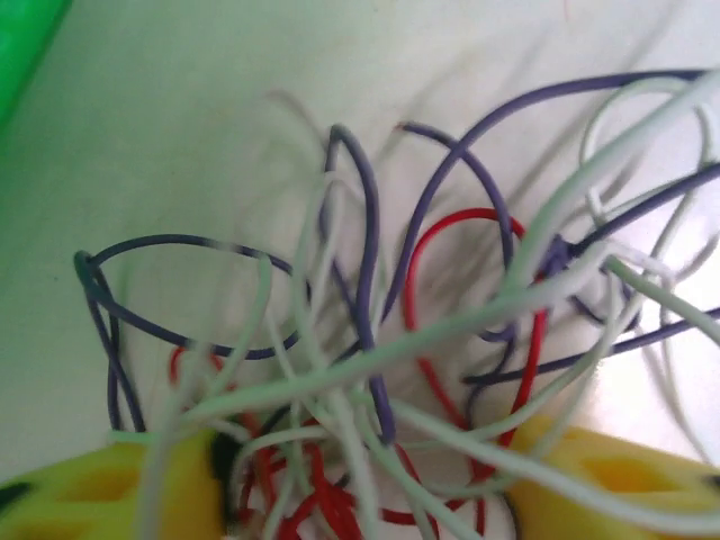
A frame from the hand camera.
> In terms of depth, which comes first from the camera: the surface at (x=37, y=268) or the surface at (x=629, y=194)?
the surface at (x=629, y=194)
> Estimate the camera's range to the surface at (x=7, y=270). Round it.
10 cm
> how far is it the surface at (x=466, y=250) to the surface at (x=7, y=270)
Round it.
11 cm
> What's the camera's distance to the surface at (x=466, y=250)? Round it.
9 cm
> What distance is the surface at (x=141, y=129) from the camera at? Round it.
9 cm
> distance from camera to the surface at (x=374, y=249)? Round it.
9 cm
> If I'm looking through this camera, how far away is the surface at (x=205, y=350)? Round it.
10 cm
